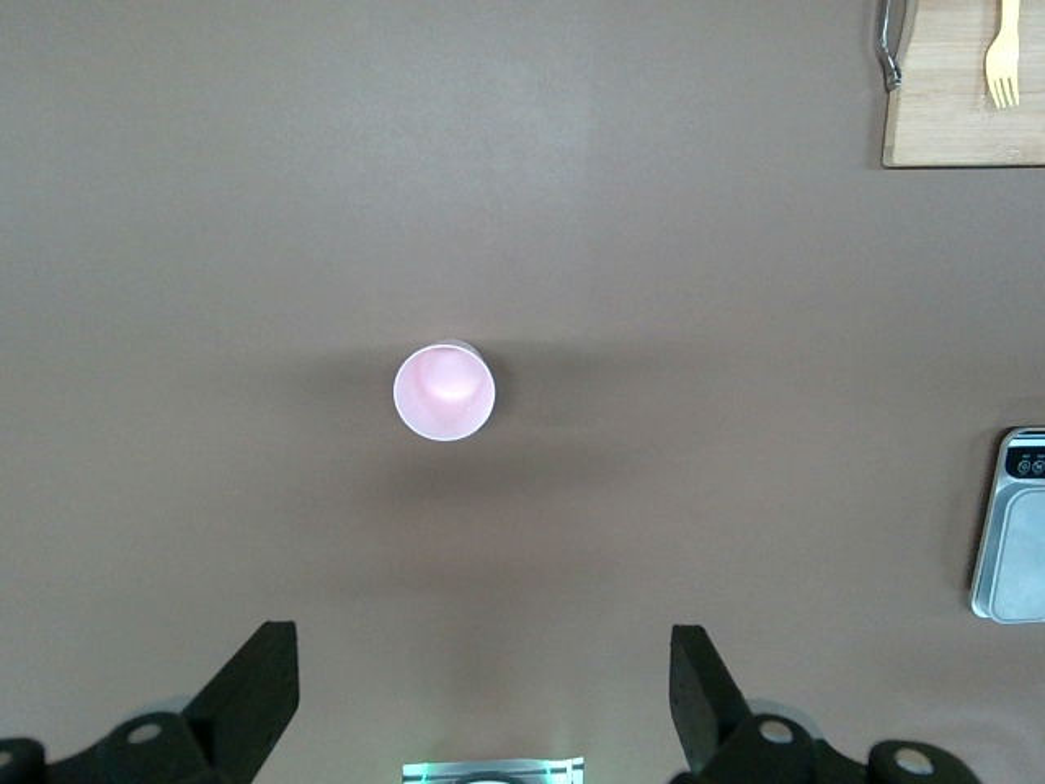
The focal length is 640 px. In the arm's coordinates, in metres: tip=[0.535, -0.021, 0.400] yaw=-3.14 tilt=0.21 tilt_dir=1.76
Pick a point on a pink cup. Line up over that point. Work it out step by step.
Pink cup: pixel (444, 391)
Going straight down, the gripper lands at: (496, 336)
Offset right in the picture ≈ -0.046 m
Offset up in the picture ≈ -0.046 m
Picture right, in the arm's axes = (cos(yaw), sin(yaw)) = (cos(-3.14), sin(-3.14)) = (-1.000, -0.002)
Picture up, in the arm's axes = (-sin(yaw), cos(yaw)) = (0.002, -1.000)
Move = offset right · picture right + offset up · picture up = -0.046 · (-1.000, -0.002) + (-0.046) · (0.002, -1.000) = (0.046, 0.046) m
Goal = tip + move = (0.535, -0.021) + (0.046, 0.046) = (0.581, 0.025) m
Distance to move = √(0.046² + 0.046²) = 0.065 m
Already lined up (within 0.02 m)? 0.065 ≥ 0.02, so no
